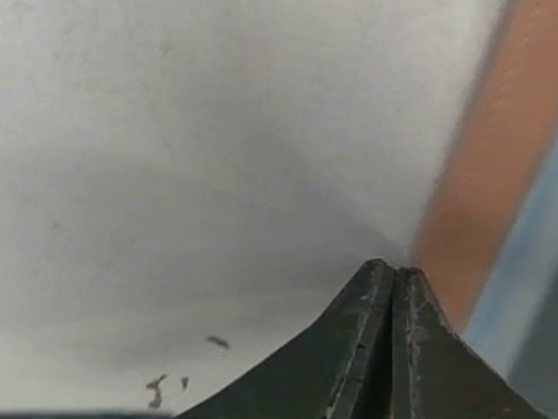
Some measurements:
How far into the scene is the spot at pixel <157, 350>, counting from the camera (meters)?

approximately 0.154 meters

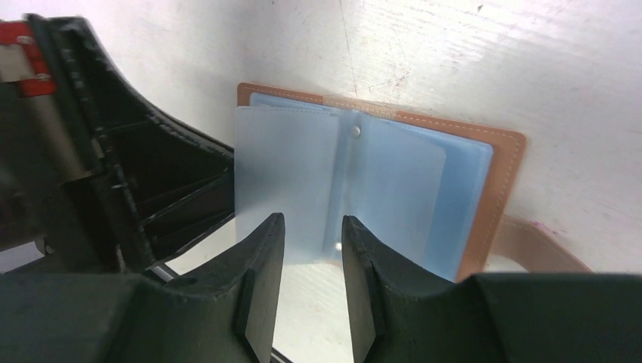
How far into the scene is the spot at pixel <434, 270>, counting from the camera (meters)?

approximately 0.179 meters

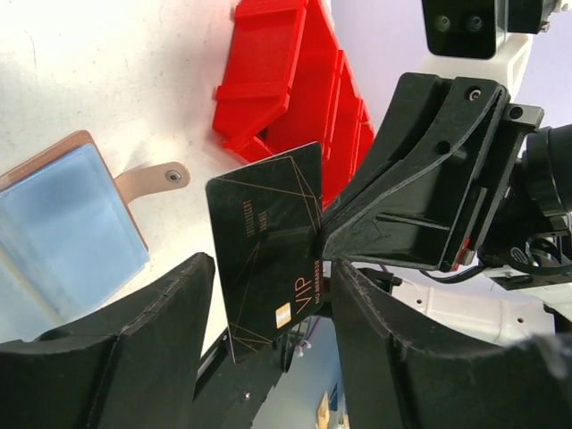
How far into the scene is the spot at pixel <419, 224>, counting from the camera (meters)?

approximately 0.201 meters

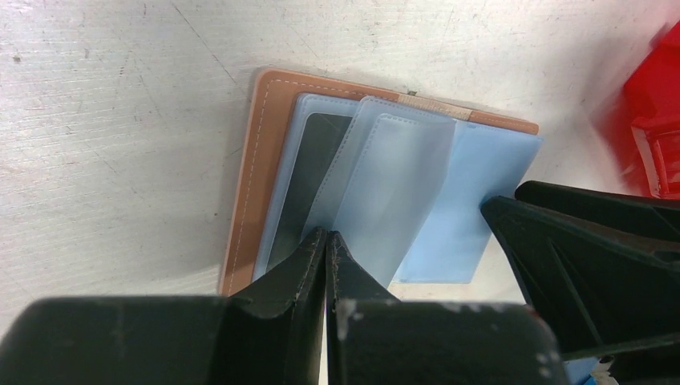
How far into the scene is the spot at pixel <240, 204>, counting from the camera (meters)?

approximately 0.134 meters

